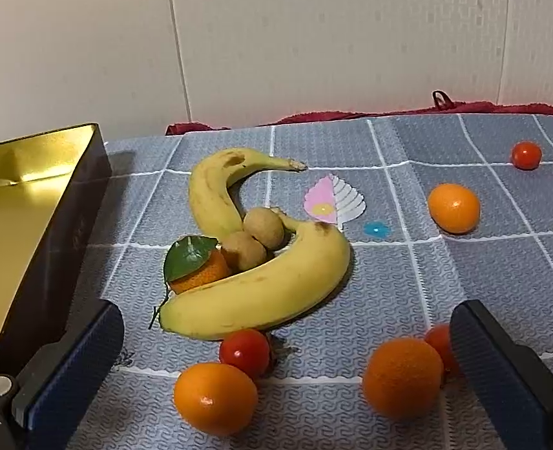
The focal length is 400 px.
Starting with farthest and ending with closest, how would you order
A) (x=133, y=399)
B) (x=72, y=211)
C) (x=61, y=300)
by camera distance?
(x=72, y=211)
(x=61, y=300)
(x=133, y=399)

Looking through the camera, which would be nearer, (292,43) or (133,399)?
(133,399)

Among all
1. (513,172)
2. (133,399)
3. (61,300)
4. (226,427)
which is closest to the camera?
(226,427)

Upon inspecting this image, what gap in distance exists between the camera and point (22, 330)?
0.178 m

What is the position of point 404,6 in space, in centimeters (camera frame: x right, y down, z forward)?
(14.2, -23.8, 37.2)

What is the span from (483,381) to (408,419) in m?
0.105

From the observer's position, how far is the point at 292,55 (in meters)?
0.417

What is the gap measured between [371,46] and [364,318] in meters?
0.316

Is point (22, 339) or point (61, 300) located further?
point (61, 300)

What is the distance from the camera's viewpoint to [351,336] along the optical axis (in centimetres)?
21.5

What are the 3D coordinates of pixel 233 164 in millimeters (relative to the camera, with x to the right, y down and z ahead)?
(-37, -52, 340)

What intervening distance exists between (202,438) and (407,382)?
10.1cm

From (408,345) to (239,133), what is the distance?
31.3cm

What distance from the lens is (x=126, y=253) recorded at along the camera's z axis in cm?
28.3

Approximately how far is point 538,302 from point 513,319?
0.025m

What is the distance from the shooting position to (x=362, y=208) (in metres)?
0.307

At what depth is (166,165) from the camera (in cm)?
38.0

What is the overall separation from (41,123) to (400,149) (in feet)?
1.536

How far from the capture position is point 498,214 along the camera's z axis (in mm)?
282

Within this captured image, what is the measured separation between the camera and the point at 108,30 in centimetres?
39.7

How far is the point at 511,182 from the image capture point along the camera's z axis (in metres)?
0.312

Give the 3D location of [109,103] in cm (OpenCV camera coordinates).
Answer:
(-21.4, -14.9, 45.6)

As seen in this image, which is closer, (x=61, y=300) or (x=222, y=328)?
(x=222, y=328)
